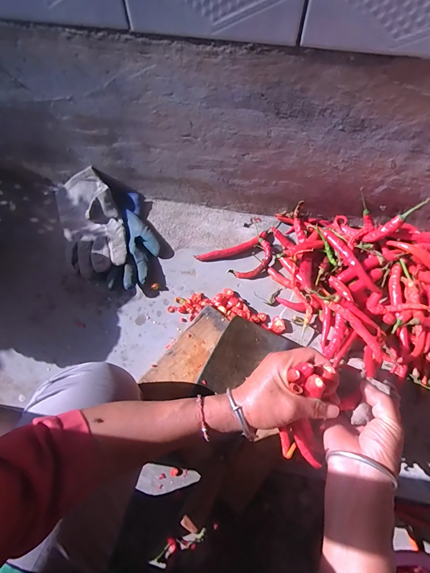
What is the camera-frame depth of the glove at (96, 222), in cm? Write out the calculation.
Opposite edges: (82, 170), (103, 274)
True span parallel to the image plane ~ 21.3 cm
Span in pixels = sqrt((103 - 82)**2 + (274 - 170)**2) = 106 px
Focal length ~ 310 px
Depth = focal length * true span / span in pixels = 310 * 21.3 / 106 = 62.3 cm
